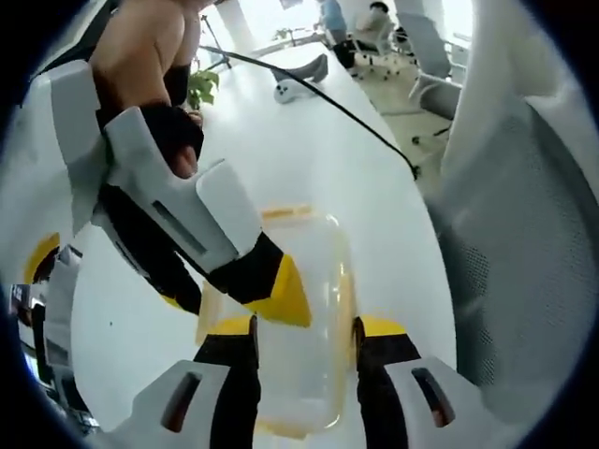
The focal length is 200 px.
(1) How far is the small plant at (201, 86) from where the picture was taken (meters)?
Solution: Roughly 0.441 meters.
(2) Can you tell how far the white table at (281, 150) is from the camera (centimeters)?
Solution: About 33.0 centimeters from the camera.
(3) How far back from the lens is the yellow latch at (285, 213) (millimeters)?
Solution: 254 millimeters or so.
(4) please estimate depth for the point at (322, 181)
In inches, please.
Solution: 10.6 inches or so.
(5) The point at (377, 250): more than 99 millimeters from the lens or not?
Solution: Yes
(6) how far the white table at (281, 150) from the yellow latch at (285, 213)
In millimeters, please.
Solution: Looks like 141 millimeters.
